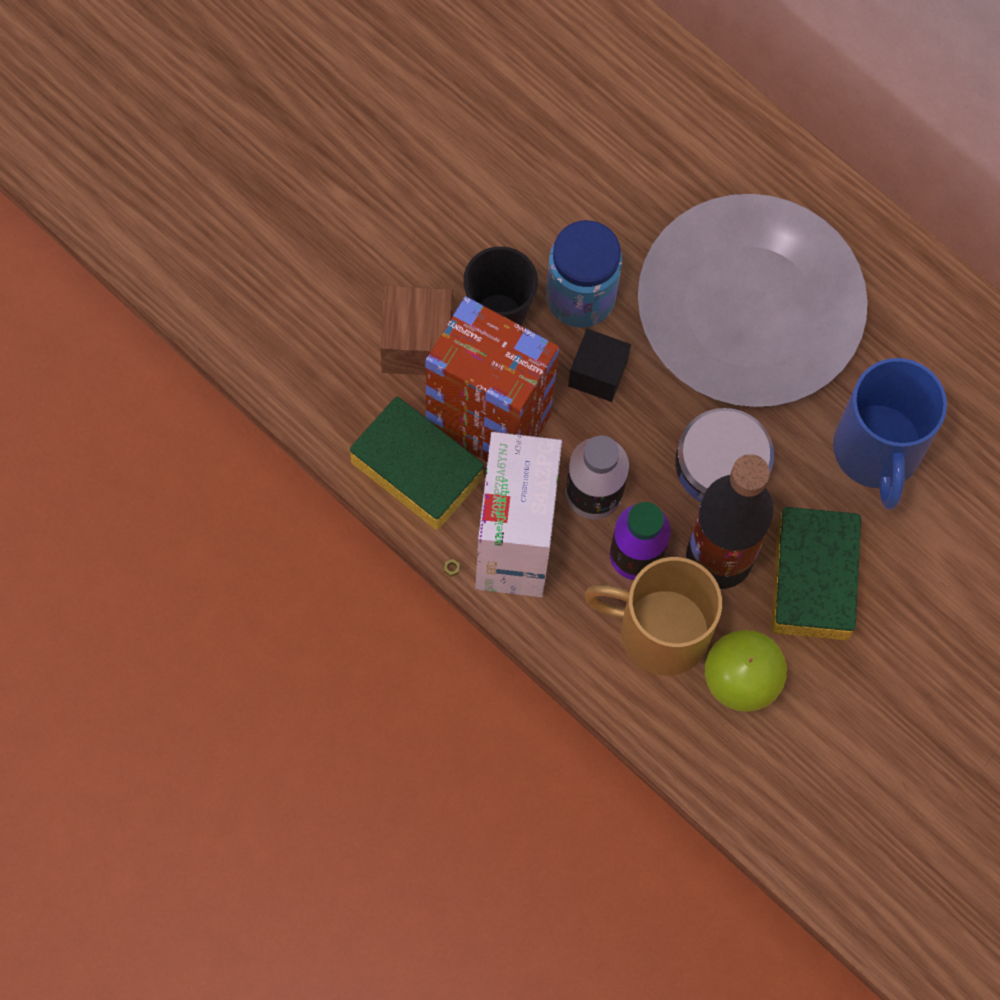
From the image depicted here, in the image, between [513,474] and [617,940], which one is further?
[617,940]

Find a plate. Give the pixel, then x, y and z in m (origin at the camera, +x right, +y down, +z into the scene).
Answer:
(752, 300), at (0.230, -0.182, 2.308)

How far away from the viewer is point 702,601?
2.192 metres

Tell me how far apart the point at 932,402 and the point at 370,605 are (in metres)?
1.082

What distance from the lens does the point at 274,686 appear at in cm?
308.2

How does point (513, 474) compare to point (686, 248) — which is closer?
point (513, 474)

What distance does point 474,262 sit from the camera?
7.317 ft

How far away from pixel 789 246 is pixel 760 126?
0.127m

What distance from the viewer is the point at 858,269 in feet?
7.550

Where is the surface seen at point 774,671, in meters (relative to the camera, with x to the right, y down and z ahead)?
(0.232, 0.145, 2.144)

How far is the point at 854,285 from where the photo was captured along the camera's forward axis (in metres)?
2.299

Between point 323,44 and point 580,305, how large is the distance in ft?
1.233

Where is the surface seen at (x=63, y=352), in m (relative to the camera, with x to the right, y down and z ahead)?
(-0.553, -0.187, 3.211)

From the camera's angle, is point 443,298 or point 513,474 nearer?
point 513,474

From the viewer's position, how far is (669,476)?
2.258 meters

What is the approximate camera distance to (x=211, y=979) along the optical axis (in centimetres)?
297.0

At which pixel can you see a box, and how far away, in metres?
[489,378], 2.099 metres

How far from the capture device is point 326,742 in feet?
10.045

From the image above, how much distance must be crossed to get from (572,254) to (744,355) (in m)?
0.198
